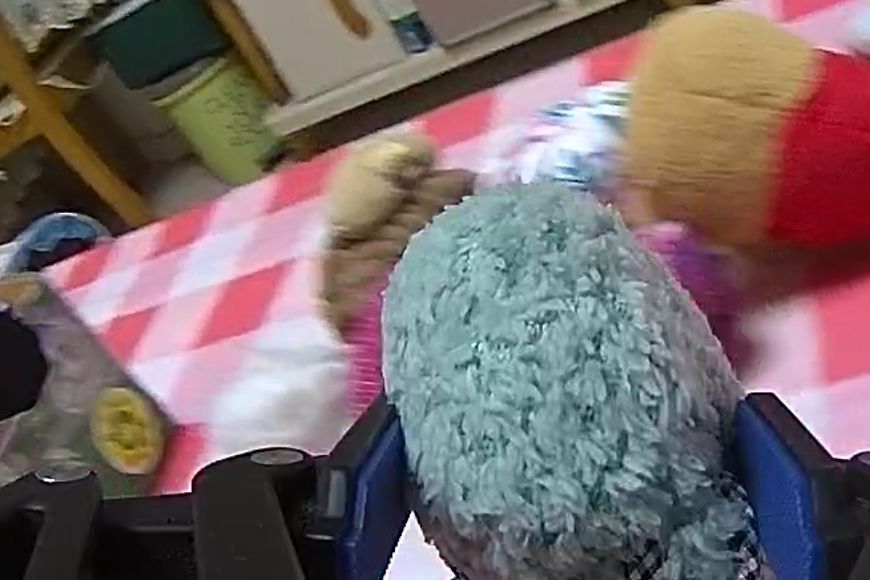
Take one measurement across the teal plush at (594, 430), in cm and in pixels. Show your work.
Actual size: about 4.1 cm
Endpoints: (406, 450), (733, 417)
Size in pixels = sqrt((733 - 406)^2 + (450 - 417)^2) = 329 px
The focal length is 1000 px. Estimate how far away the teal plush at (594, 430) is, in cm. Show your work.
Depth = focal length * actual size / size in pixels = 1000 * 4.1 / 329 = 12.5 cm
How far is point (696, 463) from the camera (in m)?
0.11
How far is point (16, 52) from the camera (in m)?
1.46
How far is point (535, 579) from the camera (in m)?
0.11
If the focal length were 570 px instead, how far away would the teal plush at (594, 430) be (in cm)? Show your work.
Depth = focal length * actual size / size in pixels = 570 * 4.1 / 329 = 7.1 cm
